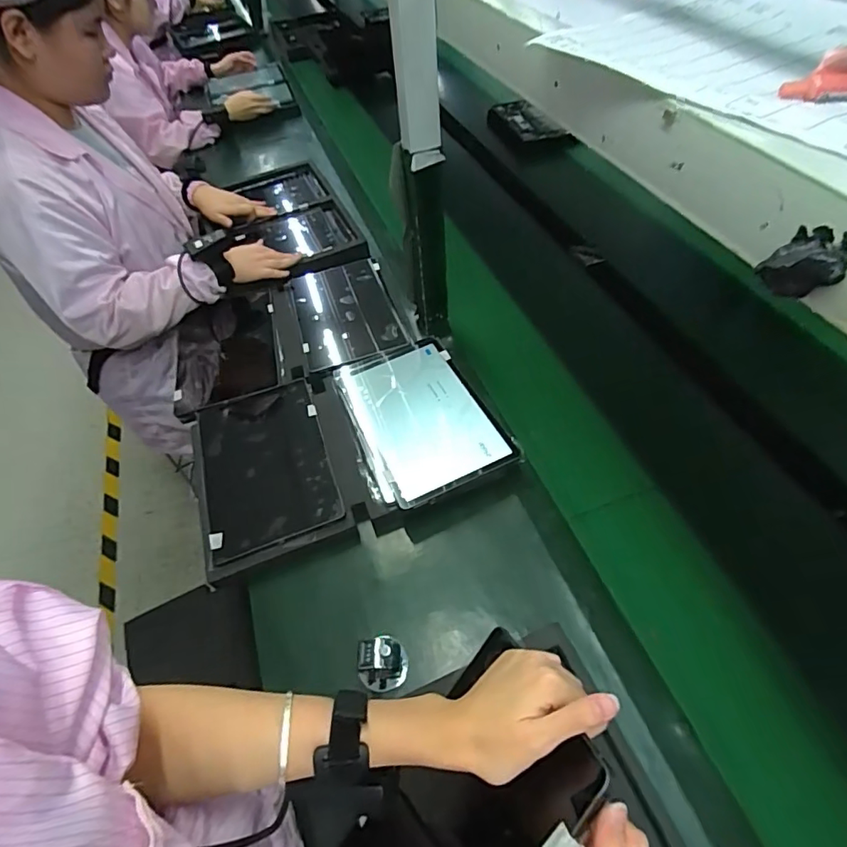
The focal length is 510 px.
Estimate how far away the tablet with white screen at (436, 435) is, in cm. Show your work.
Endpoints: (406, 350), (450, 492)
Physical size: about 20.4 cm
Size in the image = sqrt((450 - 406)^2 + (492 - 350)^2) = 149 px
Depth = focal length * physical size / size in the image = 510 * 20.4 / 149 = 69.8 cm
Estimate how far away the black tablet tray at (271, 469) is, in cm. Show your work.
Endpoints: (236, 399), (282, 555)
Physical size: about 21.8 cm
Size in the image = sqrt((282 - 236)^2 + (555 - 399)^2) = 163 px
Depth = focal length * physical size / size in the image = 510 * 21.8 / 163 = 68.2 cm
